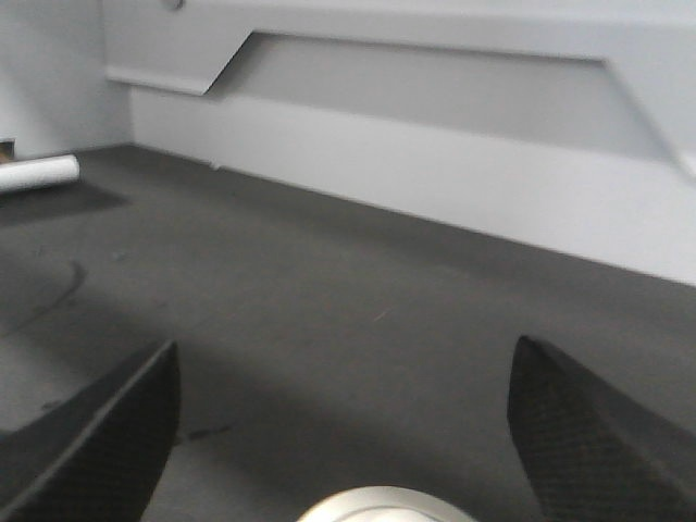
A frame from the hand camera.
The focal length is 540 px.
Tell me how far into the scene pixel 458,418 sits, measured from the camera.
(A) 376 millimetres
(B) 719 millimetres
A
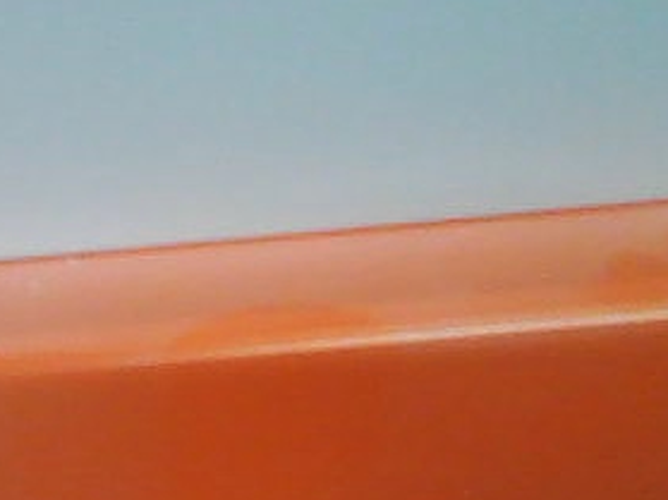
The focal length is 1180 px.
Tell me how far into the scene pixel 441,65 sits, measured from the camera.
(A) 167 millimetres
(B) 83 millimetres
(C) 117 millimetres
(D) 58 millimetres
C
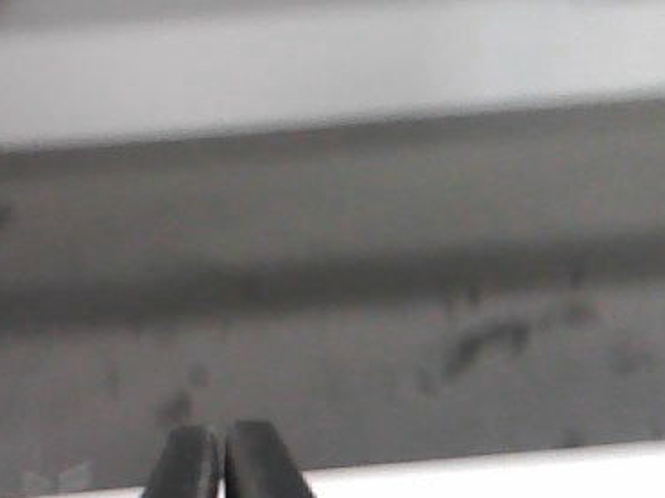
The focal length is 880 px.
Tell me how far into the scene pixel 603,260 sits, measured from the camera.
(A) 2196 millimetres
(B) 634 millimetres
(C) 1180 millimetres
B
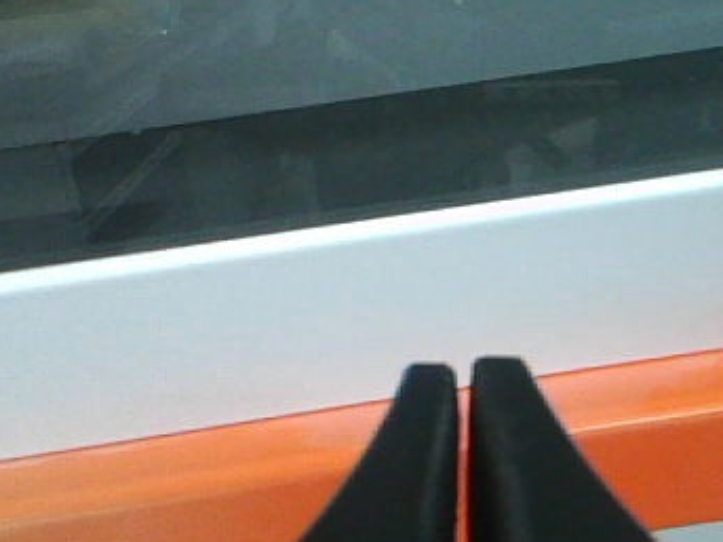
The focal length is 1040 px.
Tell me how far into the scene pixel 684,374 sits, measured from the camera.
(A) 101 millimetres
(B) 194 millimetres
B
